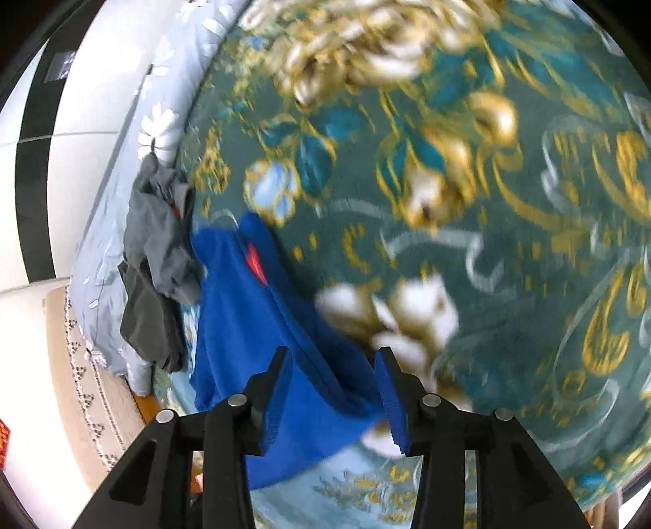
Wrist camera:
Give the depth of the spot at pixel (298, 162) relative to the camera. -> 19.3 centimetres
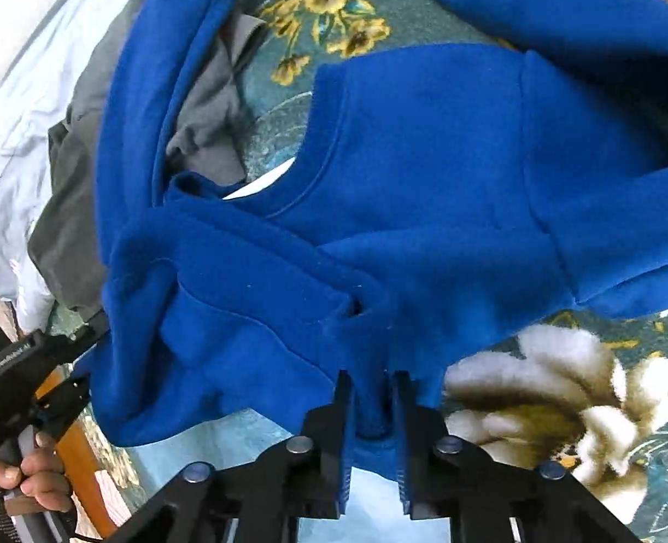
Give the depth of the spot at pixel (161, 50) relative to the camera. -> 20.0 centimetres
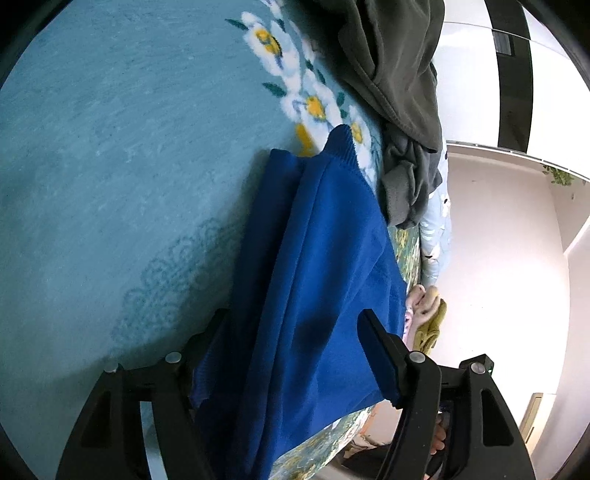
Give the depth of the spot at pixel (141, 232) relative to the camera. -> 7.3 centimetres
